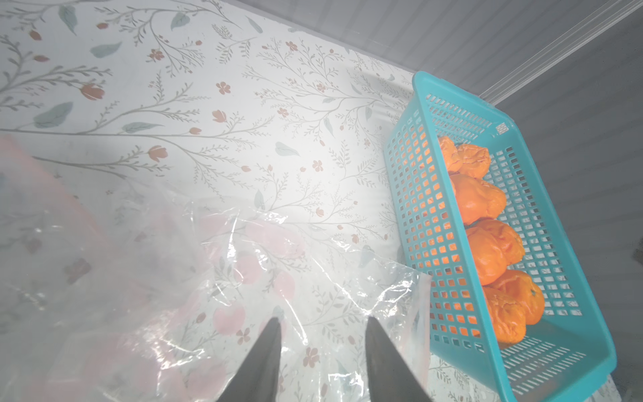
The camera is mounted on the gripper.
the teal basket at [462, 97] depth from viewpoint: 33.2 cm
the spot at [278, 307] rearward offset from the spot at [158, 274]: 3.3 cm
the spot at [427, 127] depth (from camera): 26.7 cm
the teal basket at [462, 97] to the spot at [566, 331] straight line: 34.2 cm
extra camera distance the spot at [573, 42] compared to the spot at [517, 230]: 17.0 cm
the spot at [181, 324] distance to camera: 18.0 cm
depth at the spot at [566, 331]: 31.7 cm
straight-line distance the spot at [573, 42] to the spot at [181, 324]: 93.4 cm
